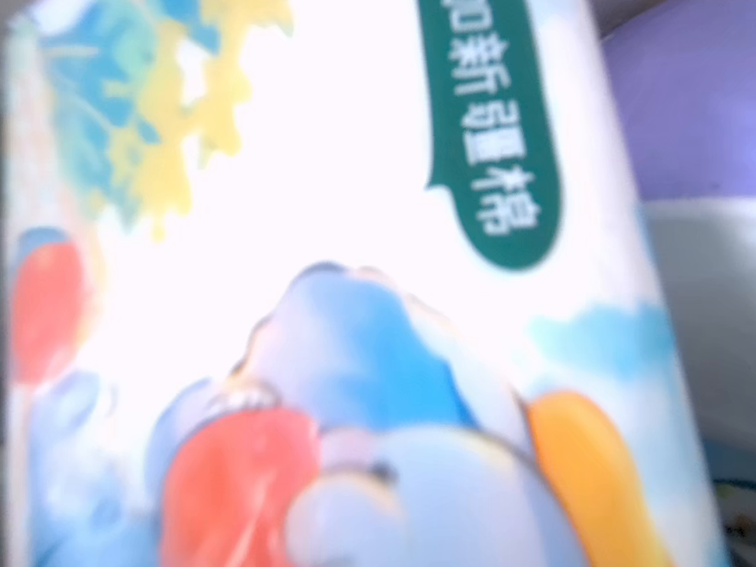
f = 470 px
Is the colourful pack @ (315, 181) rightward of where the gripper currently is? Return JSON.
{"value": false}
